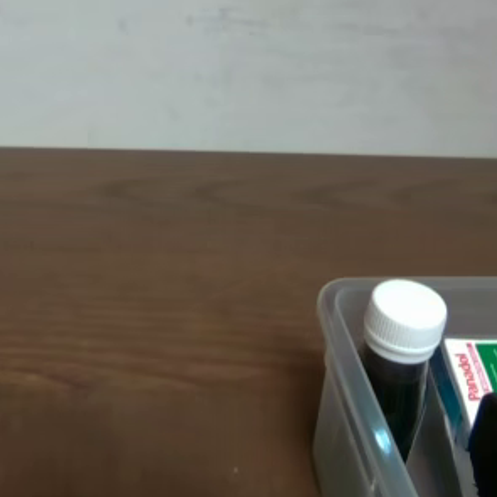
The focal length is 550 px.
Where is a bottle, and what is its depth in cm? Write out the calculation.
Location: (406, 307)
Edges: (361, 358), (426, 374)
Span in pixels = √((426 − 361)² + (374 − 358)²) = 67 px
Physical span ≈ 2.6 cm
Depth = focal length × physical span ÷ span in pixels = 550 × 2.6 ÷ 67 = 21.3 cm
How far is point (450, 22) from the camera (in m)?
0.553
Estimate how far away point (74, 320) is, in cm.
37.0
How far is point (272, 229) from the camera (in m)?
0.487
